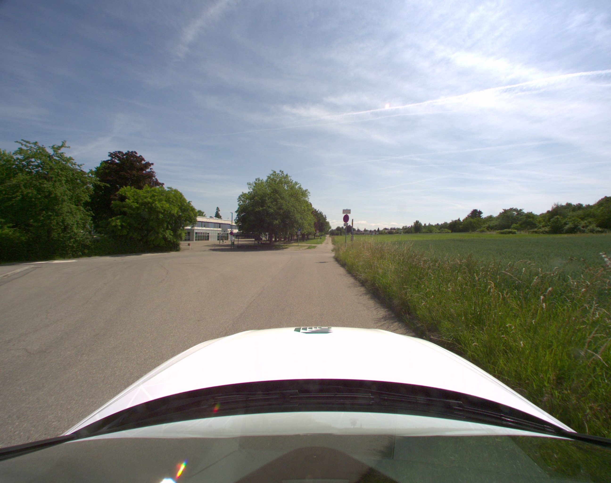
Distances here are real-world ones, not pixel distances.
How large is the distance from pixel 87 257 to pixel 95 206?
17893 millimetres

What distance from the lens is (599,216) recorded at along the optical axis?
53.3 m

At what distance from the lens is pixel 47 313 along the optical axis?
521cm

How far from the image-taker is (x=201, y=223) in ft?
258

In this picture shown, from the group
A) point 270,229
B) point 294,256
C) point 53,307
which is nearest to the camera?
point 53,307

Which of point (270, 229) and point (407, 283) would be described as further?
point (270, 229)

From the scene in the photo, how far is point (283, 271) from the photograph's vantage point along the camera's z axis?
446 inches

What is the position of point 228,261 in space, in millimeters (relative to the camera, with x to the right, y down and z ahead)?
(-6347, 1634, 17898)

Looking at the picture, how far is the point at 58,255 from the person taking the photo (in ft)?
78.5

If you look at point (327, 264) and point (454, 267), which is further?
point (327, 264)

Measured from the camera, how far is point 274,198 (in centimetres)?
3804

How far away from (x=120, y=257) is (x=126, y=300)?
25.1 metres

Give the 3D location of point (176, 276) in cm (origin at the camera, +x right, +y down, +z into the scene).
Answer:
(-587, 161, 1011)

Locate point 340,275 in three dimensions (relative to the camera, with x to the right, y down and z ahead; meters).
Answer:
(1.29, 1.45, 9.59)

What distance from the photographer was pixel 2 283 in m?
9.69

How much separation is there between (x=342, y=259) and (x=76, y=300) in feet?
35.9

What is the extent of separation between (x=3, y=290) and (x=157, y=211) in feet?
74.0

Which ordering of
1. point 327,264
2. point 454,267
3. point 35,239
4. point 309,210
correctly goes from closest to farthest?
point 454,267 → point 327,264 → point 35,239 → point 309,210

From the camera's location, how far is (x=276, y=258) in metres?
20.0

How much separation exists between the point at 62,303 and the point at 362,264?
9037 mm

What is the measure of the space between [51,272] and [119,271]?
4732mm

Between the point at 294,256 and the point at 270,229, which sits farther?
the point at 270,229

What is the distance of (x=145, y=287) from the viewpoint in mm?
7852
